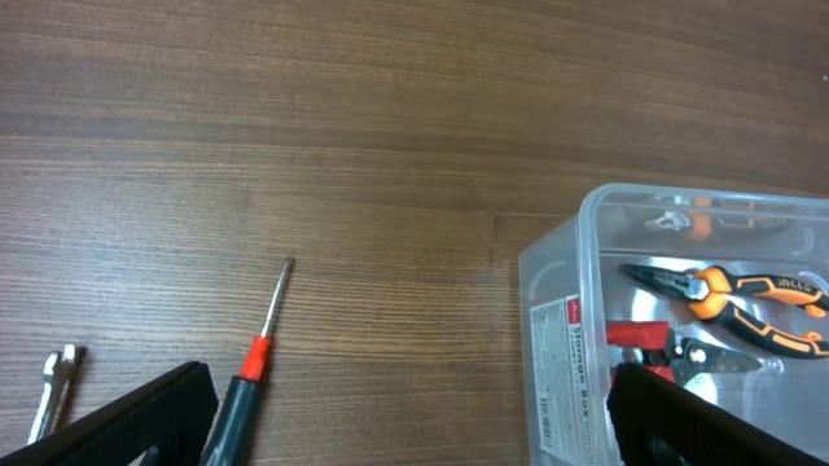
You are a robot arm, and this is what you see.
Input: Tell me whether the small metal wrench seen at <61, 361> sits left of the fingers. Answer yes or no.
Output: yes
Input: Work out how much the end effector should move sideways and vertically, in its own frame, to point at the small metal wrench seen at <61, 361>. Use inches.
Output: left: 7.4, down: 3.4
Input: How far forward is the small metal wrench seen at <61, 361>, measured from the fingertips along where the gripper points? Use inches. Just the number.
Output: 3.8
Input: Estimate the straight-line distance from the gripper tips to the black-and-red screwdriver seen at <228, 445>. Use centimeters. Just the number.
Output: 17.2
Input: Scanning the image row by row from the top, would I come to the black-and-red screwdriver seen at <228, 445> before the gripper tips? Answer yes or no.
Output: no
